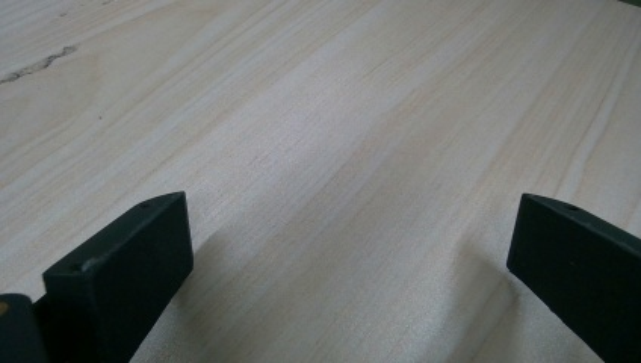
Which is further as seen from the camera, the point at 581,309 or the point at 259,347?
the point at 259,347

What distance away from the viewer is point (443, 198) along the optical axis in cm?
11.5

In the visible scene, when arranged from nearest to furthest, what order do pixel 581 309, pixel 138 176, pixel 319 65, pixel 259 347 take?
pixel 581 309, pixel 259 347, pixel 138 176, pixel 319 65

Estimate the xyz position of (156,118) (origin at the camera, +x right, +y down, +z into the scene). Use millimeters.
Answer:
(-64, -24, 126)

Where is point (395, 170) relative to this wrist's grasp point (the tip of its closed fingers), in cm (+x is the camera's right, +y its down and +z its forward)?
(1.8, -1.2, 0.6)

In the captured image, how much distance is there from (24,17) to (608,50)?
10.60 inches

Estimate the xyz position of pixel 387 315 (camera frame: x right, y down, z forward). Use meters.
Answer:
(0.020, 0.040, 0.097)

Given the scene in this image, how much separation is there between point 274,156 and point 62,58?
0.105 m

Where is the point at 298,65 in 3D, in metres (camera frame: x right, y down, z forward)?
(-0.010, -0.050, 0.141)

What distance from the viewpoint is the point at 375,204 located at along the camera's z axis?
0.113 metres

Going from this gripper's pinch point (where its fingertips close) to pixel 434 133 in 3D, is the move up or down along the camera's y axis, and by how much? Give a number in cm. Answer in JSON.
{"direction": "up", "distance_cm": 2.6}

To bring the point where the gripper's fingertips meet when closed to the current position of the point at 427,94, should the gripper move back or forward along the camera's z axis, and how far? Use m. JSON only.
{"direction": "forward", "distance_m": 0.023}

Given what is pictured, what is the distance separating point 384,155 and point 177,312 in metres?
0.086

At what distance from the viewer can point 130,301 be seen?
2.44 inches

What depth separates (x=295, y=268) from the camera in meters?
0.103

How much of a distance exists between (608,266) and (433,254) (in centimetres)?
4.7

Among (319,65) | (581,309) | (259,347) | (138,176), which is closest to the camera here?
(581,309)

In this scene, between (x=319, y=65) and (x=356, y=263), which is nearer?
(x=356, y=263)

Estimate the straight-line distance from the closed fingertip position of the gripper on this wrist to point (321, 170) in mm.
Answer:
16

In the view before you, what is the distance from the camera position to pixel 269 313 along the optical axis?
96mm

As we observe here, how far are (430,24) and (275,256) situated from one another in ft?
0.425

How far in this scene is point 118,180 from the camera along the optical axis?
11.4 centimetres

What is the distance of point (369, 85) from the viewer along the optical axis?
137 millimetres

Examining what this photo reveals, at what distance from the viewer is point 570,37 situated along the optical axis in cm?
15.5

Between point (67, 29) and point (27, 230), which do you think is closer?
point (27, 230)

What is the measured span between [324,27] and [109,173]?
0.109 metres

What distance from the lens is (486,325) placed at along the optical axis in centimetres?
9.7
